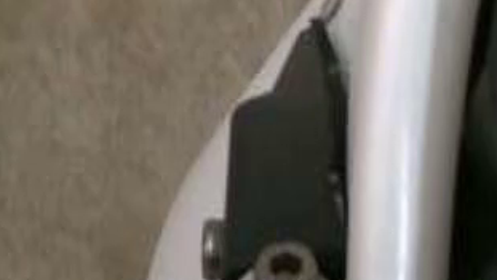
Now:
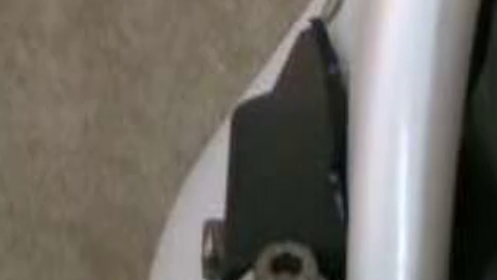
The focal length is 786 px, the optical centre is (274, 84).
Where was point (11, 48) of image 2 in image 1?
[35, 46]
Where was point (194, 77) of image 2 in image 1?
[216, 87]
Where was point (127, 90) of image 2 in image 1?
[149, 96]
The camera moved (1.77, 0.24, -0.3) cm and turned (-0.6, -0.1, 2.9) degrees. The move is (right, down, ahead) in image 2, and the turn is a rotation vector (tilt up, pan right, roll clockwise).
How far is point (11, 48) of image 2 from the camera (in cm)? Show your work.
Same point in image 1: (35, 46)
Lens distortion: small, but non-square pixels can throw off triangulation
Estimated depth: about 55.6 cm
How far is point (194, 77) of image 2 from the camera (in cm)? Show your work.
Same point in image 1: (216, 87)
Lens distortion: small
Corrected for the turn = (216, 87) rotated by (0.6, 0.1, -2.9) degrees = (217, 82)
Shift in x = 217 - 194 = 23 px
Pixels from centre = 217 - 274 = -57 px
Depth = (focal length * move right - pixels from centre * move ahead) / shift = (786 * 1.77 - (-57) * (-0.3)) / 23 = (1391.22 - 17.1) / 23 = 1374.12 / 23 = 59.7 cm
